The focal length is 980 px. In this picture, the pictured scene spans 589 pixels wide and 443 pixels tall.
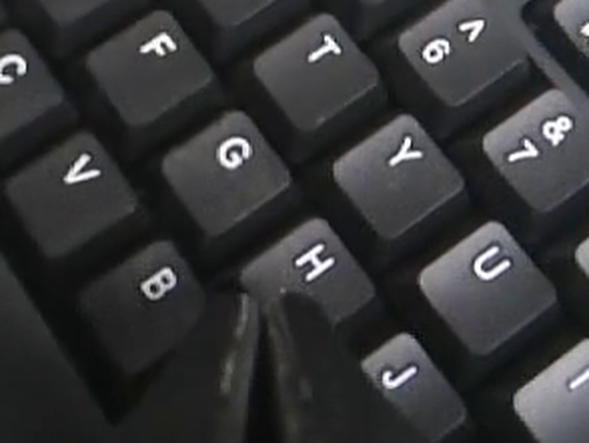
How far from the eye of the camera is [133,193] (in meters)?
0.134

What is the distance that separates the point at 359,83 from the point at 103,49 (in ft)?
0.120

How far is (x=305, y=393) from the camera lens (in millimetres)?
91

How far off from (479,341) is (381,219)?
0.79 inches

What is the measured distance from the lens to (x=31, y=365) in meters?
0.129

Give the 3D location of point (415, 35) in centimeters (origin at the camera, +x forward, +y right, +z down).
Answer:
(14.0, 1.7, -2.7)

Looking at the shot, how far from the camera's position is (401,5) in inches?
5.62

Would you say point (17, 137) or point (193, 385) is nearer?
point (193, 385)

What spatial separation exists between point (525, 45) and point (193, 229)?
0.182 ft

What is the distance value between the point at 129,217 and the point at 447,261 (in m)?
0.043

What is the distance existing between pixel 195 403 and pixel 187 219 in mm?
48

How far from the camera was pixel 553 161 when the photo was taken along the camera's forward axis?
0.449 ft

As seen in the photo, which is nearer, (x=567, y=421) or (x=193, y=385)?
(x=193, y=385)

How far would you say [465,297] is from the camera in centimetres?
13.2

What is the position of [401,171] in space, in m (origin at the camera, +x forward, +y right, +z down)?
(0.136, 0.015, -0.007)

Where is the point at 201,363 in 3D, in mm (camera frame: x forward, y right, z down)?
(97, -9, 14)

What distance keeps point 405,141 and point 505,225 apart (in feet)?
0.058

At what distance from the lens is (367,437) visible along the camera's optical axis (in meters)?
0.083

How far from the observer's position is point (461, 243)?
5.26 inches

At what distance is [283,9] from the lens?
0.142 m
